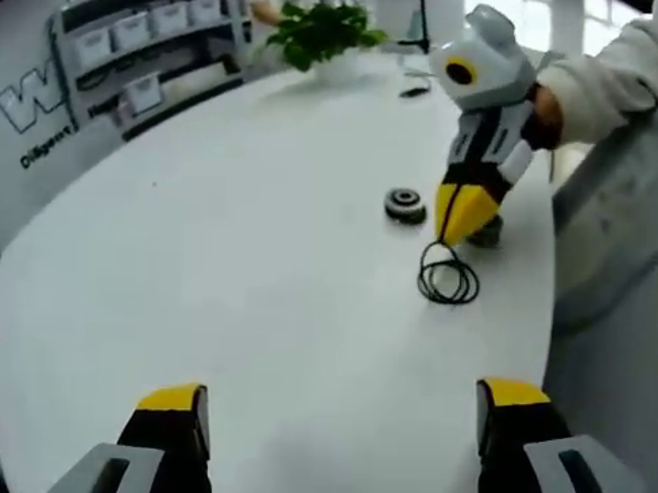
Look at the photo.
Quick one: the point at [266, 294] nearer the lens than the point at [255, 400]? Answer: No.
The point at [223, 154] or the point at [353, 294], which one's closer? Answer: The point at [353, 294].
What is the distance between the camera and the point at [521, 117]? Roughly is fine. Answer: 16 cm.
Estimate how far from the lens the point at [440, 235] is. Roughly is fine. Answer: 20 cm.
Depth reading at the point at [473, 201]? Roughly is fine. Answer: 18 cm.
